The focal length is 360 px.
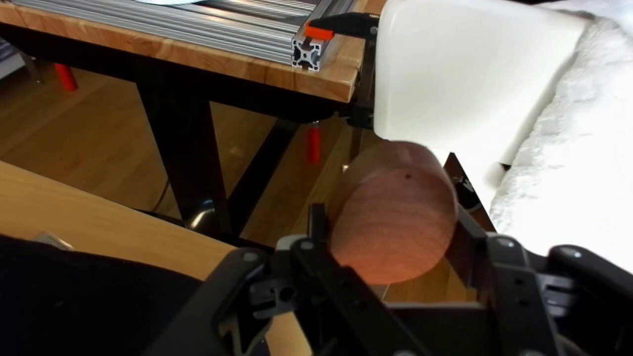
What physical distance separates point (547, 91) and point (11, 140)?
69.64 inches

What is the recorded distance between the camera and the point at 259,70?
1.598ft

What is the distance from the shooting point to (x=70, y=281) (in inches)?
6.90

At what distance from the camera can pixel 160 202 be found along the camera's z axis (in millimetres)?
1245

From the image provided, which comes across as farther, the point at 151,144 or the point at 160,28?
the point at 151,144

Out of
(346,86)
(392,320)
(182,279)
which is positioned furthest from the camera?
(346,86)

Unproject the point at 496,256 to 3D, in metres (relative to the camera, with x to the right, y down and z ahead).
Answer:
(0.056, 0.024, 0.115)

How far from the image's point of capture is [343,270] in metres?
0.10

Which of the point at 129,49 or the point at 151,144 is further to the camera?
the point at 151,144

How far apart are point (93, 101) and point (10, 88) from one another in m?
0.39

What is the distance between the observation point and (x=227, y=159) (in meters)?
1.40

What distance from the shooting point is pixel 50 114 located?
151.0 cm

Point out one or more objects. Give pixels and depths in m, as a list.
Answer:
- white chair [470, 73]: 0.221 m

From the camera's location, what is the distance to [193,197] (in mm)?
858

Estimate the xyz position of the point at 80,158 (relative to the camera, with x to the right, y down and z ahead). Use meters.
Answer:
(-0.889, -0.080, 1.355)

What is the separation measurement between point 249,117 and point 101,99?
0.67 meters

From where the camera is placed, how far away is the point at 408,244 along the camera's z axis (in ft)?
0.51

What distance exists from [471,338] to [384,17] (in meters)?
0.18
